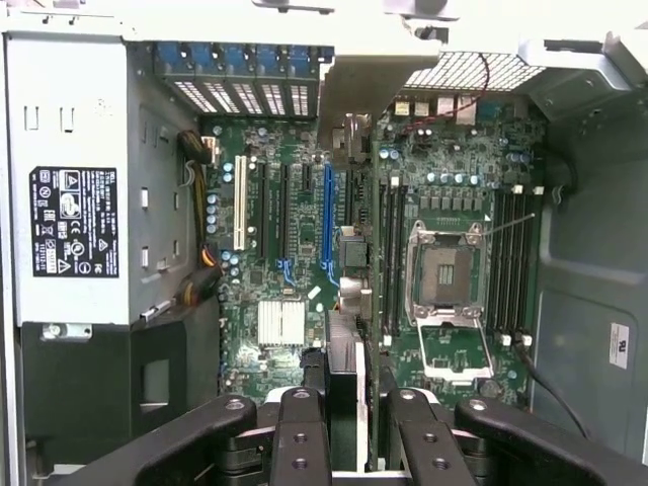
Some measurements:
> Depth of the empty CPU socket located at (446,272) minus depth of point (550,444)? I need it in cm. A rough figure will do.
30 cm.
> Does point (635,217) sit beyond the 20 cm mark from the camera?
Yep.
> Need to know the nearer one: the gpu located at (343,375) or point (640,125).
The gpu located at (343,375).
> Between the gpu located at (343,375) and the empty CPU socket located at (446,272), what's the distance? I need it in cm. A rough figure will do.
29 cm.
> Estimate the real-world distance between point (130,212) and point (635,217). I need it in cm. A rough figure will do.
33 cm.
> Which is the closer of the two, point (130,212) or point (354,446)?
Point (354,446).
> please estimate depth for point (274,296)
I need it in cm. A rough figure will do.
38 cm.
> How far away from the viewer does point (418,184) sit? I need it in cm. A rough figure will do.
38 cm.
